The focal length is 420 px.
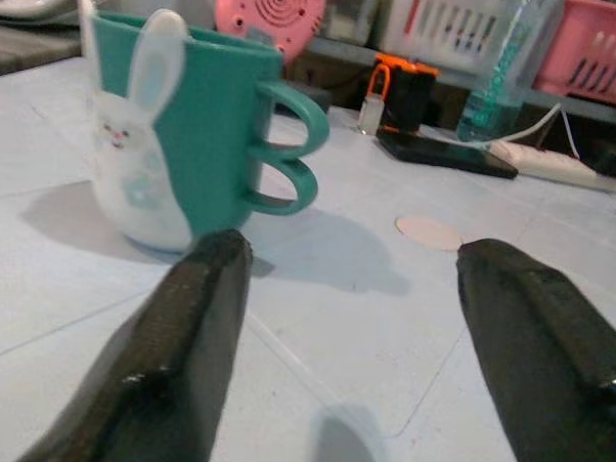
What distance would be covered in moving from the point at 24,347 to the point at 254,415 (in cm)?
7.9

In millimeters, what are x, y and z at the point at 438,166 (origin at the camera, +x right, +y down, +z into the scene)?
(138, -68, 431)

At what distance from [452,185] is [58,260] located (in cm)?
32.7

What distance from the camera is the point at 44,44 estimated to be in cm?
52.0

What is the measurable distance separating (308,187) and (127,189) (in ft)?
0.245

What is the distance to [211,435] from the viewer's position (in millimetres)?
70

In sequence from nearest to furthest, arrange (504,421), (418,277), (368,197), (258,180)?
(504,421) → (258,180) → (418,277) → (368,197)

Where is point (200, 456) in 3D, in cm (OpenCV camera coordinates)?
(-1.8, 3.7, 6.6)

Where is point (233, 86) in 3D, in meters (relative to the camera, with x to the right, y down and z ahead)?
(-0.028, -0.055, 0.154)

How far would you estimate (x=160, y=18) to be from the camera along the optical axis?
0.438 feet

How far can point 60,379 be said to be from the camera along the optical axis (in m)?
0.127

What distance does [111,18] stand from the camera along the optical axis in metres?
0.167

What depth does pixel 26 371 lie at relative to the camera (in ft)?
0.415

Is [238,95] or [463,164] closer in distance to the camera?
[238,95]

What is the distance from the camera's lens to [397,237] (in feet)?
0.868

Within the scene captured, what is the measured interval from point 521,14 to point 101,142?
1.736 ft

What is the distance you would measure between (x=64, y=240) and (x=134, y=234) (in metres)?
0.035

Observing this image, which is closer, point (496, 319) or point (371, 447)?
point (496, 319)

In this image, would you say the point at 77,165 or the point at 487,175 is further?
the point at 487,175

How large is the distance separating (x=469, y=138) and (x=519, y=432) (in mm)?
539

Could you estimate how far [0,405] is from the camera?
0.381 feet

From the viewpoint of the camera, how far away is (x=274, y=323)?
6.65 inches

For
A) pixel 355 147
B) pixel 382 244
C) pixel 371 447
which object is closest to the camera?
pixel 371 447
